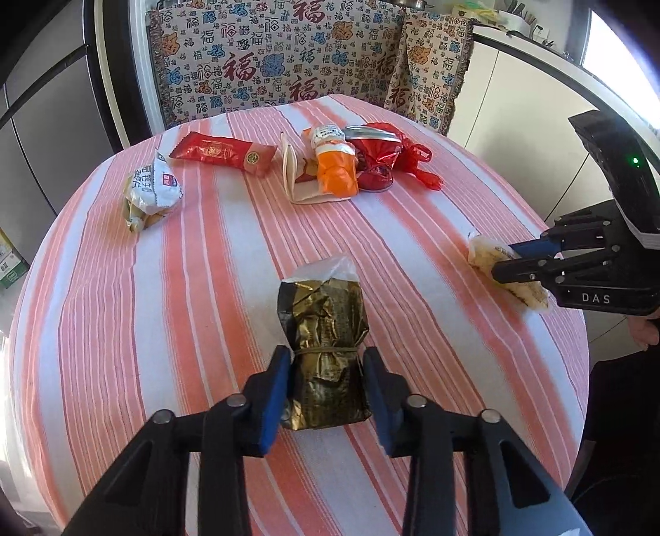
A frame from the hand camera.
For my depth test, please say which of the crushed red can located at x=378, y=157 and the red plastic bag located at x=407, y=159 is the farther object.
red plastic bag
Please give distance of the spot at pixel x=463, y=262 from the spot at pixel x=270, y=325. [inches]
6.2
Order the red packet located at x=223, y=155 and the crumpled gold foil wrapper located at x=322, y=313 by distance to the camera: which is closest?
crumpled gold foil wrapper
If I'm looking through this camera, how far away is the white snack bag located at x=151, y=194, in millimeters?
151
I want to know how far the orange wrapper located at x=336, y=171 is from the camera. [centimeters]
17.1
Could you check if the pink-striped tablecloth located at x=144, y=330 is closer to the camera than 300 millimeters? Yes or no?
Yes
